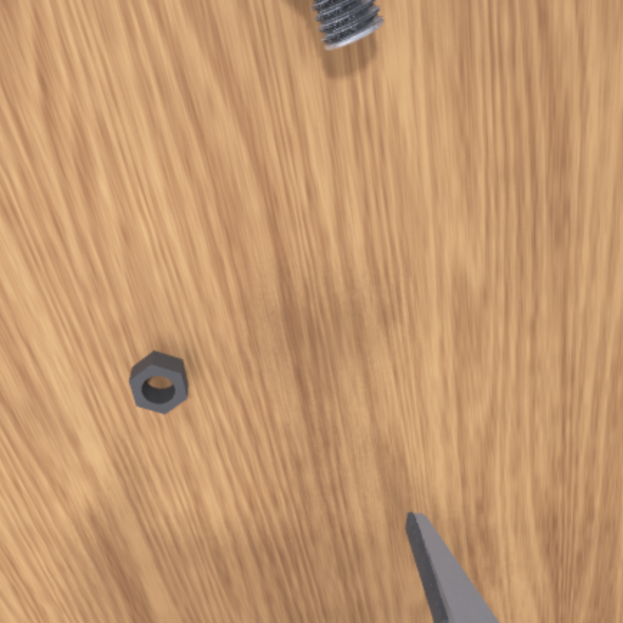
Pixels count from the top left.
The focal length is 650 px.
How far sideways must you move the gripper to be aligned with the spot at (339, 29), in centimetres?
Roughly 3 cm to the right.
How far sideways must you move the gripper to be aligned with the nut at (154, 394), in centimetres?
Roughly 2 cm to the left.
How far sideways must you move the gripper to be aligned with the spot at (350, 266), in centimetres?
Roughly 5 cm to the right.
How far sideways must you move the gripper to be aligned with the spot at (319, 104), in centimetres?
Roughly 3 cm to the right.
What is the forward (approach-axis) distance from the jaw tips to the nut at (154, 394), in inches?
It's 4 in.
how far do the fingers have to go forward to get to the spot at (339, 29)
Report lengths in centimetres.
Around 10 cm forward.
